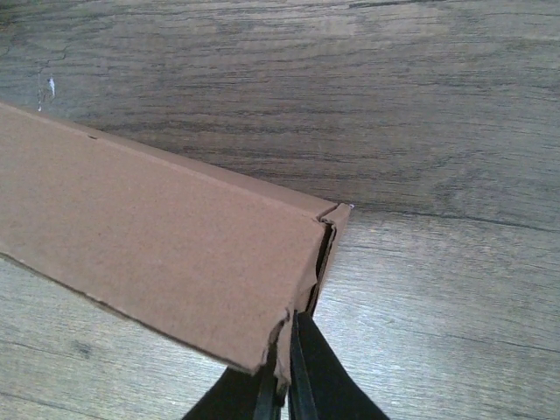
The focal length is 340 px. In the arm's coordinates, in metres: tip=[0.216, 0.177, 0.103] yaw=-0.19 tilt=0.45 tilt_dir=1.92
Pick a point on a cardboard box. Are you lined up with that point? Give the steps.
Cardboard box: pixel (206, 253)
Where the gripper would land: (324, 264)
Error right in the image ≈ -0.024 m
Error up in the image ≈ 0.021 m
Image right, in the arm's axes = (cos(yaw), sin(yaw)) = (cos(-0.19), sin(-0.19)) = (0.982, -0.189)
Image up, in the arm's axes = (-sin(yaw), cos(yaw)) = (0.189, 0.982)
Move = error right × image right + error up × image up = -0.024 × (0.982, -0.189) + 0.021 × (0.189, 0.982) = (-0.020, 0.025) m
New position = tip + move = (0.216, 0.177) + (-0.020, 0.025) = (0.196, 0.202) m
Distance to move = √((-0.020)² + 0.025²) = 0.032 m
Lined up (within 0.02 m)? 0.032 ≥ 0.02, so no
